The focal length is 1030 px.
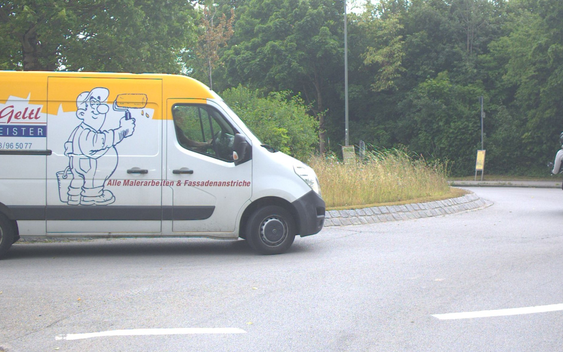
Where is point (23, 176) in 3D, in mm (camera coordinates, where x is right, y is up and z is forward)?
(-3282, -6, 13168)

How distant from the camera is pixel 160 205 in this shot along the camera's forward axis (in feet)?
44.0

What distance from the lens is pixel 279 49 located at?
46.1 m

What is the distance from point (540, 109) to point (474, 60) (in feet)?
16.0

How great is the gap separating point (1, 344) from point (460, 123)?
37.6 metres

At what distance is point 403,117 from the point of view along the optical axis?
4894 centimetres

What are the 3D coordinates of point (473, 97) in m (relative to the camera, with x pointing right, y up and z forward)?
(8.29, 3.38, 44.56)

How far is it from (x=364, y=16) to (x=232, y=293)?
38.1 meters

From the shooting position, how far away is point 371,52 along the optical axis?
47226 millimetres

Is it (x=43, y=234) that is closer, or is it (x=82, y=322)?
(x=82, y=322)

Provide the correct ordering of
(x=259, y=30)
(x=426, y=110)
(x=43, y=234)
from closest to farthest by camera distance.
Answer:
(x=43, y=234)
(x=426, y=110)
(x=259, y=30)

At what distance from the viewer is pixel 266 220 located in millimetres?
13708

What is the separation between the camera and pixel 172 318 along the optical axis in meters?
9.07

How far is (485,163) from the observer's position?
142ft

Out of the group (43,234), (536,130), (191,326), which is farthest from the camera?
(536,130)

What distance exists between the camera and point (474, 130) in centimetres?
4358

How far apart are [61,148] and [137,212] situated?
127 cm

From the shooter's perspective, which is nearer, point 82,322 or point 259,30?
point 82,322

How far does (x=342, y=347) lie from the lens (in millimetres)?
7841

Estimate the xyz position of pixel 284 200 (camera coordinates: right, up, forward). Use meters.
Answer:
(0.04, -0.33, 13.64)

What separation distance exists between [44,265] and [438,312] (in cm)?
568

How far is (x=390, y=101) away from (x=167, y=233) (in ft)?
121

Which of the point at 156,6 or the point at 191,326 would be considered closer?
the point at 191,326
